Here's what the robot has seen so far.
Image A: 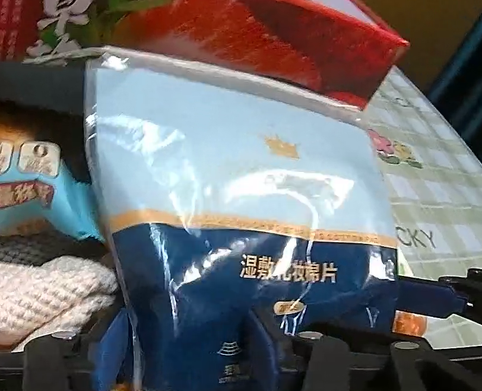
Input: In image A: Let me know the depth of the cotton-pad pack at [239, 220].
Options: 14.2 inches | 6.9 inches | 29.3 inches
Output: 6.9 inches
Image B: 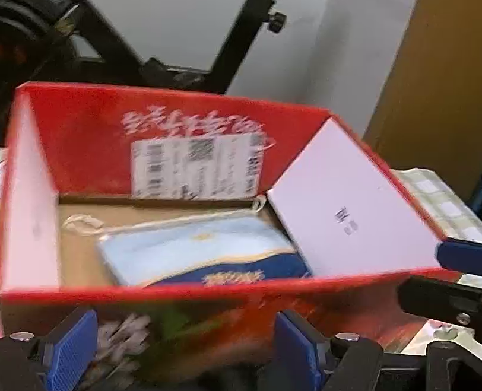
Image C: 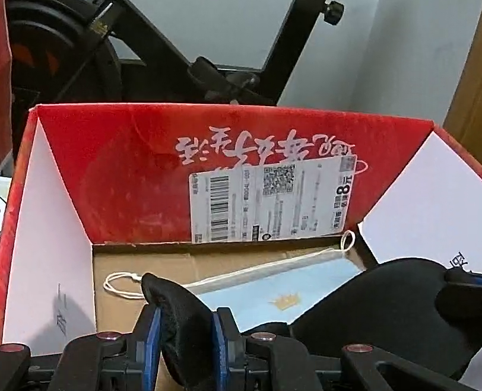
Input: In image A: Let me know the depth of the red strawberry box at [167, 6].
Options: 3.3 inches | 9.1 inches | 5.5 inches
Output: 9.1 inches
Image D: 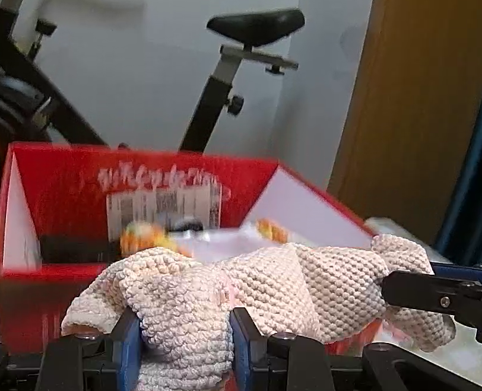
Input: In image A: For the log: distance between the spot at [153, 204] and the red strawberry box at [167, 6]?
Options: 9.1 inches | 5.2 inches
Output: 5.2 inches
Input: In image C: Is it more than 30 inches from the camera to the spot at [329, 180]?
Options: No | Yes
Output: No
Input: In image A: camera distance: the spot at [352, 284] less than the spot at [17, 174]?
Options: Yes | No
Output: No
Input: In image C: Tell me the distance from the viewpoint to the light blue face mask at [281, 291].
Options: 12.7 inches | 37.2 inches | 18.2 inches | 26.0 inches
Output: 12.7 inches
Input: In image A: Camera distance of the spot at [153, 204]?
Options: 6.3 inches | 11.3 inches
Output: 6.3 inches
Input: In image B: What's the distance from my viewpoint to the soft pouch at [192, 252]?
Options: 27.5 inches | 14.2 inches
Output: 14.2 inches
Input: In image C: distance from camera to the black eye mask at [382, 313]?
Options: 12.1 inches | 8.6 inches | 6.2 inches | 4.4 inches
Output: 8.6 inches
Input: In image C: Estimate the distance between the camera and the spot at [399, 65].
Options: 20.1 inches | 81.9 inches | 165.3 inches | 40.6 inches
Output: 40.6 inches
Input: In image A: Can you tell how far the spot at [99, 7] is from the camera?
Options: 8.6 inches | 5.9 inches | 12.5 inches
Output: 8.6 inches
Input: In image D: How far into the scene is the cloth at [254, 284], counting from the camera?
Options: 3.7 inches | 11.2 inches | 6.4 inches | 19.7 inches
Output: 6.4 inches
